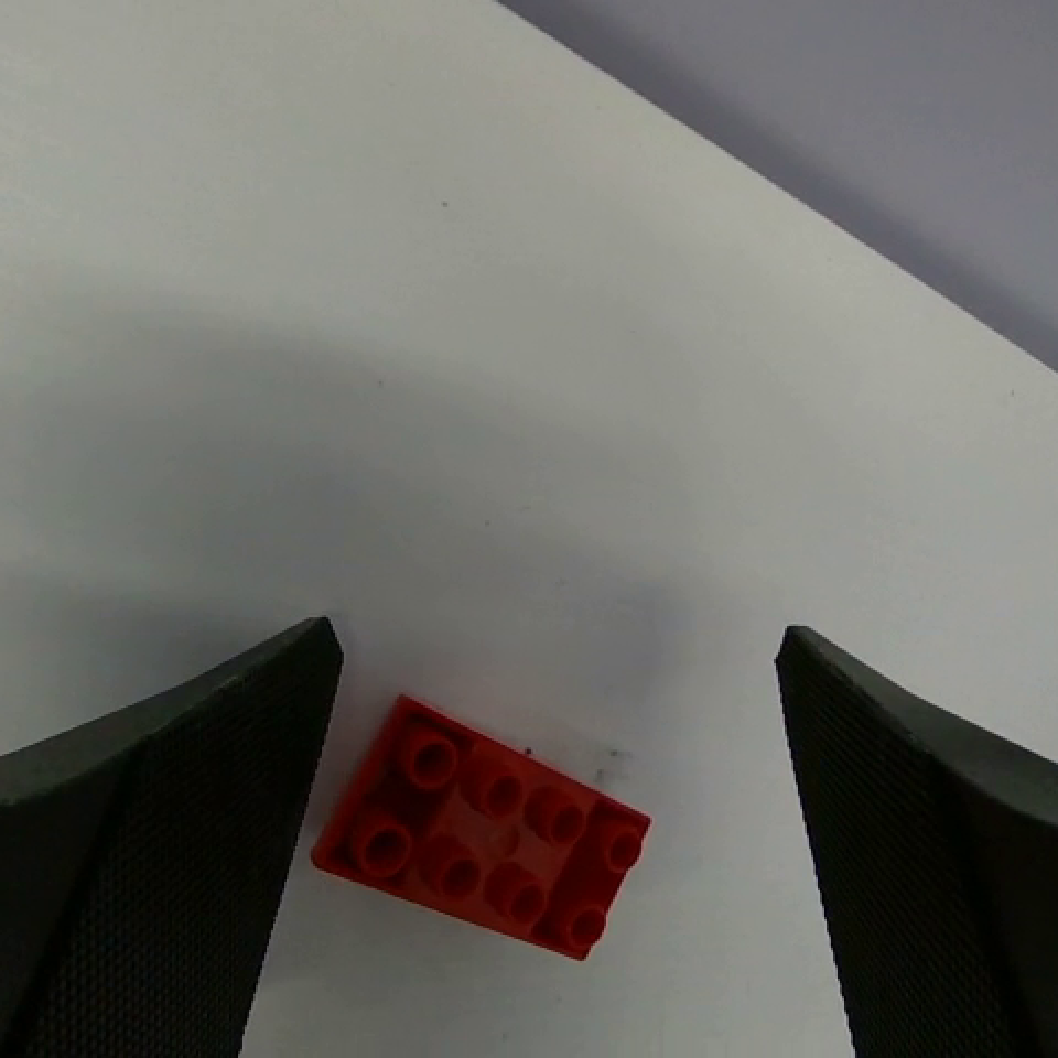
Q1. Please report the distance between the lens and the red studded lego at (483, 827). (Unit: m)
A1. Its depth is about 0.156 meters.

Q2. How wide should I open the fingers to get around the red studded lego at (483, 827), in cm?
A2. My estimate is 3.2 centimeters.

